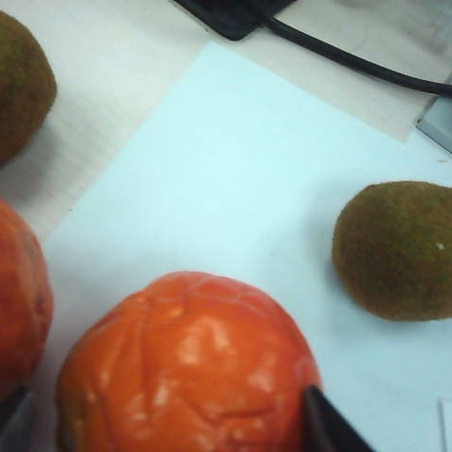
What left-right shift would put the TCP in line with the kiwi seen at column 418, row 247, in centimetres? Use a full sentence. The left-right offset of the kiwi seen at column 418, row 247 with respect to the end effector is 8.2 centimetres to the right.
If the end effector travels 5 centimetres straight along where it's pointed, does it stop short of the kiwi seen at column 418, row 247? Yes.
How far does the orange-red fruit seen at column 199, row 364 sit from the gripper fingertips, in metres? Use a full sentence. Measured from the fingertips, the orange-red fruit seen at column 199, row 364 is 0.012 metres away.
